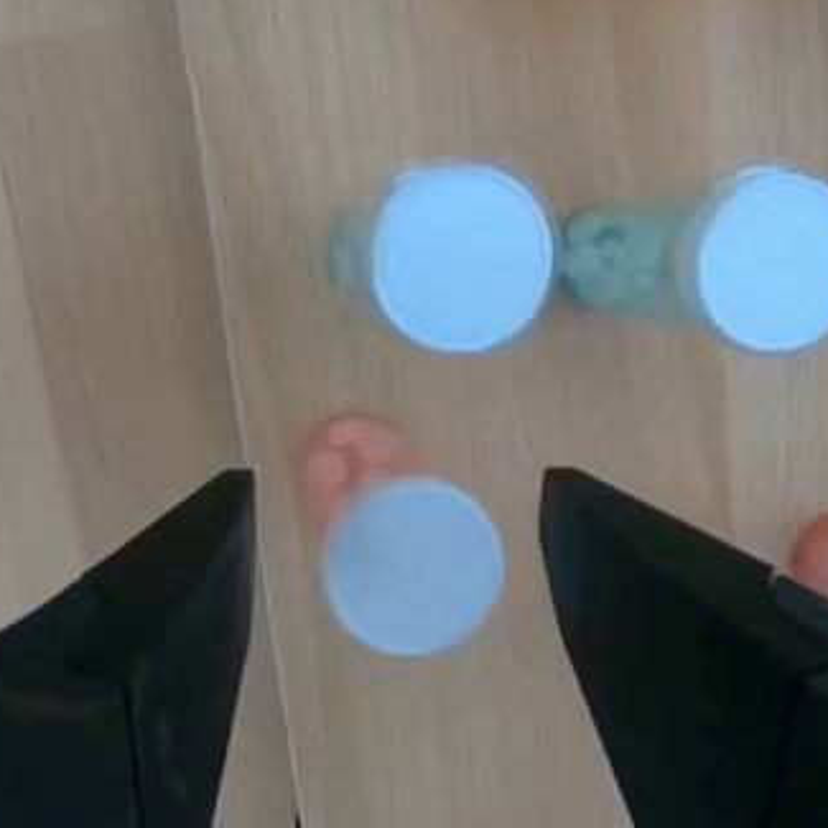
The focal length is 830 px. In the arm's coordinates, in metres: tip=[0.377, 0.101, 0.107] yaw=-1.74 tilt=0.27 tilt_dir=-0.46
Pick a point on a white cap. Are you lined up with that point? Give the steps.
White cap: at (411, 551)
Where the gripper would land: (397, 498)
Offset right in the picture ≈ 0.002 m
Offset up in the picture ≈ -0.008 m
Picture right, in the arm's axes = (cos(yaw), sin(yaw)) = (cos(-1.74), sin(-1.74)) = (-0.168, -0.986)
Picture up, in the arm's axes = (-sin(yaw), cos(yaw)) = (0.986, -0.168)
Move = offset right × picture right + offset up × picture up = 0.002 × (-0.168, -0.986) + (-0.008) × (0.986, -0.168) = (-0.008, -0.001) m
New position = tip + move = (0.377, 0.101) + (-0.008, -0.001) = (0.369, 0.100) m
Distance to move = √((-0.008)² + (-0.001)²) = 0.008 m
Lined up (within 0.02 m)? 0.008 < 0.02, so yes
